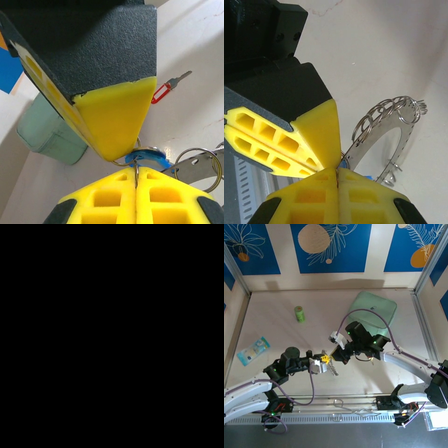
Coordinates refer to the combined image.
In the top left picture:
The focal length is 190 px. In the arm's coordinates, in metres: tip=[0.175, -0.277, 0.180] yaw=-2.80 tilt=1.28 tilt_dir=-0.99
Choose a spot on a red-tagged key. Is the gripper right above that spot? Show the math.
Red-tagged key: at (162, 92)
Going straight down, the gripper lands at: (137, 177)
Error right in the image ~ -0.058 m, ignoring height (the point only appears right of the landing spot because of the viewpoint)
Error up in the image ~ 0.225 m
Image right, in the arm's axes = (cos(yaw), sin(yaw)) = (cos(-2.80), sin(-2.80)) = (-0.942, -0.335)
Image up, in the arm's axes = (-sin(yaw), cos(yaw)) = (0.335, -0.942)
Move = error right * image right + error up * image up = -0.058 * (-0.942, -0.335) + 0.225 * (0.335, -0.942) = (0.130, -0.193) m
Target = tip + move = (0.175, -0.277) + (0.130, -0.193) = (0.305, -0.470) m
Distance to move = sqrt(0.130**2 + (-0.193)**2) = 0.233 m
Lined up (within 0.02 m)? 0.233 >= 0.02, so no
